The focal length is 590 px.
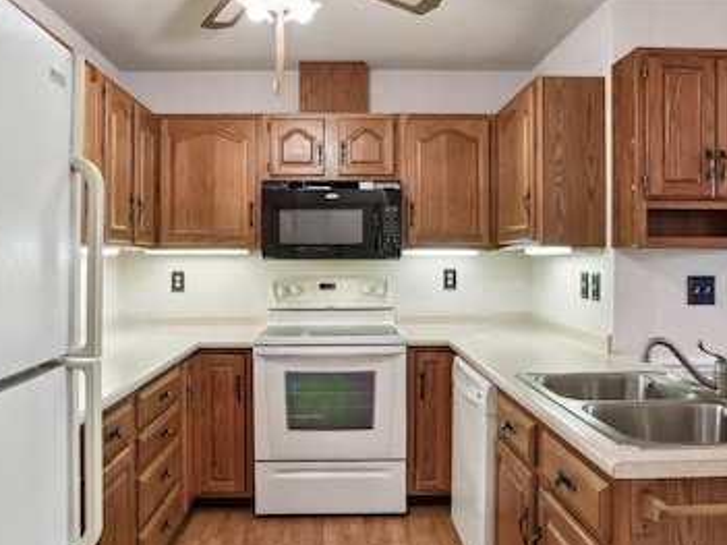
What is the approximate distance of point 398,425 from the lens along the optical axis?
9.62 feet

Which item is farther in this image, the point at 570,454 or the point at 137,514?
the point at 137,514

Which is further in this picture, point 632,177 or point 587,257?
point 587,257

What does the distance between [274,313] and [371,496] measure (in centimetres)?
114

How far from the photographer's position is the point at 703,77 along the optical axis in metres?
2.28

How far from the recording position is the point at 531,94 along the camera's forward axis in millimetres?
2688

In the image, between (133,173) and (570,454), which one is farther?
(133,173)

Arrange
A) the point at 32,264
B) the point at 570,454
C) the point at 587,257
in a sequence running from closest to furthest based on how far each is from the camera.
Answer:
the point at 32,264, the point at 570,454, the point at 587,257

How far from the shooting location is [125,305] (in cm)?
345

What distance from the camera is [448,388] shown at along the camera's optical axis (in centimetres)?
299

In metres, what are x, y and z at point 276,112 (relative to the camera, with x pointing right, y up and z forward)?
(-0.49, 0.89, 3.27)

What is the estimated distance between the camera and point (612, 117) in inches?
101

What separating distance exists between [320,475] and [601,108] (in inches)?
83.9

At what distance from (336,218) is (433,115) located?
31.0 inches

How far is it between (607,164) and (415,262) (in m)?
1.29

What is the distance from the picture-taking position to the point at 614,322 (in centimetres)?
255

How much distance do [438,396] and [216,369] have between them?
1127 mm

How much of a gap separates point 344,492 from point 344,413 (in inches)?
15.1

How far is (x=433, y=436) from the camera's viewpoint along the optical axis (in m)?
2.99

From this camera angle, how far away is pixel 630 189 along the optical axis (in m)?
2.36

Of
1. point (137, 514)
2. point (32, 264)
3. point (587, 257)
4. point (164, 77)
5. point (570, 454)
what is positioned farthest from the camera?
point (164, 77)

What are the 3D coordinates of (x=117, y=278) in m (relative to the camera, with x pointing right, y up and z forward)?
(-1.47, -0.04, 3.42)

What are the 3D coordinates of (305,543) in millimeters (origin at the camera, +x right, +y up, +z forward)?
(-267, -1218, 2638)
